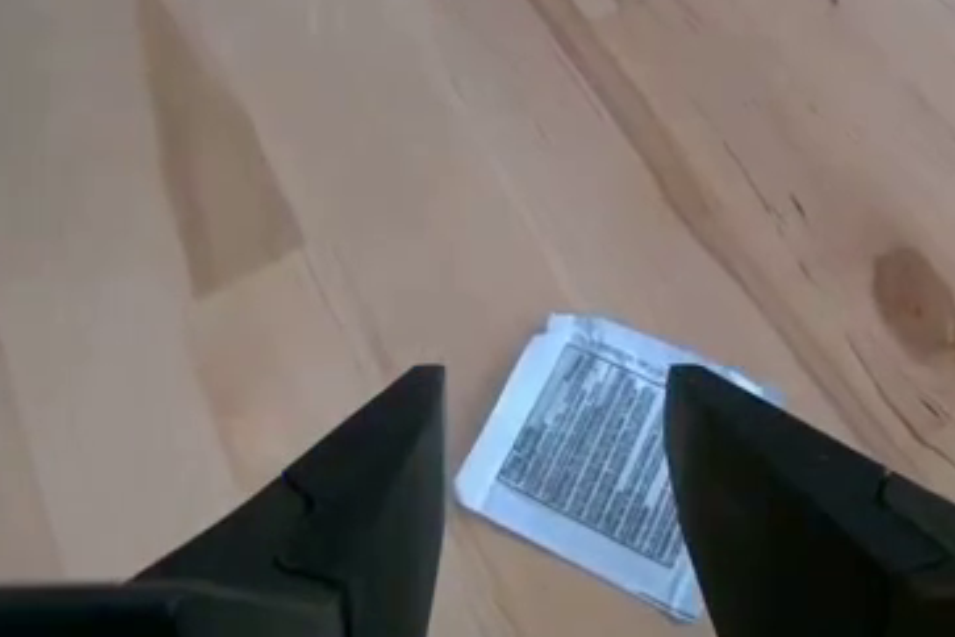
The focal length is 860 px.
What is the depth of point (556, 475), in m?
0.183
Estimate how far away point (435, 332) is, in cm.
20.1
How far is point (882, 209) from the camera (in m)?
0.197
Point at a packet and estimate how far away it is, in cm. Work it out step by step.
Location: (595, 464)
Opposite edges: (569, 561), (681, 349)
Span in pixels = sqrt((681 - 569)**2 + (561 - 349)**2) = 240 px
Physical span ~ 5.1 cm
Distance from the camera = focal length * physical span / span in pixels = 860 * 5.1 / 240 = 18.3 cm
